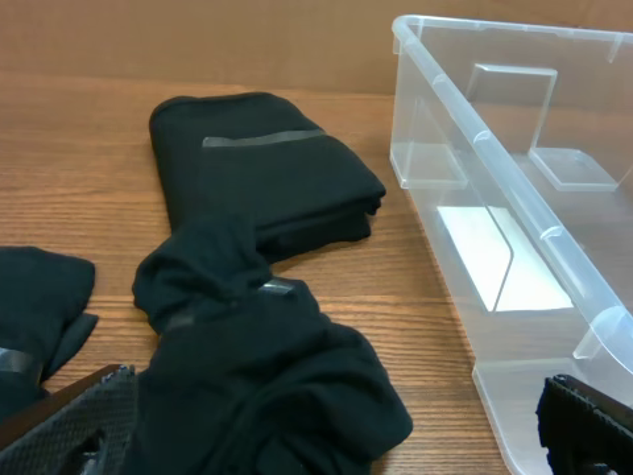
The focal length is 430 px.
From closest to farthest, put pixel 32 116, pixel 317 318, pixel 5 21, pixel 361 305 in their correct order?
pixel 317 318, pixel 361 305, pixel 32 116, pixel 5 21

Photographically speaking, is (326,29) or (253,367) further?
(326,29)

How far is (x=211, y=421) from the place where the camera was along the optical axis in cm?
18.4

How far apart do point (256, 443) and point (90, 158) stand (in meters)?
0.343

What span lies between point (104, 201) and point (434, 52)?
1.087 feet

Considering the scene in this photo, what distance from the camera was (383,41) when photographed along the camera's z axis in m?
0.552

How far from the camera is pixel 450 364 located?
10.72 inches

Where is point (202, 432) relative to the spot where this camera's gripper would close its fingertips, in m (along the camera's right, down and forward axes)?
(-0.052, 0.047, 0.086)

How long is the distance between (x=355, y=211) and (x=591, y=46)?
308 mm

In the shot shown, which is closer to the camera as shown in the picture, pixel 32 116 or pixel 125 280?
pixel 125 280

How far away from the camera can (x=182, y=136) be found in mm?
386

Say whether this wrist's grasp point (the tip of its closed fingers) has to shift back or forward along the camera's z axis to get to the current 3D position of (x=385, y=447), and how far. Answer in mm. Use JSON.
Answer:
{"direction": "forward", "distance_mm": 98}

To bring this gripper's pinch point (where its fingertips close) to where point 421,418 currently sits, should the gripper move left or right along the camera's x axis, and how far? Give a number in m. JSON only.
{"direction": "right", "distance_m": 0.056}

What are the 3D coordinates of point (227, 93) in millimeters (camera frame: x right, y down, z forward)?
(-113, -185, 558)

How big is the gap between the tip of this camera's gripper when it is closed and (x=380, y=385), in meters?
0.112

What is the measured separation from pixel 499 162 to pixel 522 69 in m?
0.282

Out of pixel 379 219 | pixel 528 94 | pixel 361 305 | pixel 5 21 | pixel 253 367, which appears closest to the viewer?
pixel 253 367

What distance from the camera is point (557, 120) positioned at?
46.1cm

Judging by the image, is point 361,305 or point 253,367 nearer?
point 253,367

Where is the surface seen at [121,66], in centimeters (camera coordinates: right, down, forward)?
(-24.9, -21.9, 56.4)

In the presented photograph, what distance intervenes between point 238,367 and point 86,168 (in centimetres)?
30.3

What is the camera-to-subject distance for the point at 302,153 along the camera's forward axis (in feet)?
1.209

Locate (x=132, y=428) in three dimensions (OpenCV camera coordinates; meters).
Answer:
(-0.041, 0.042, 0.097)

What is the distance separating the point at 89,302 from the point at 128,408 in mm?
228

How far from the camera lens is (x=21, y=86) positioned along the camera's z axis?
20.86 inches

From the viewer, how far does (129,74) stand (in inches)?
22.46

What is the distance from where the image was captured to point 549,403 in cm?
8.9
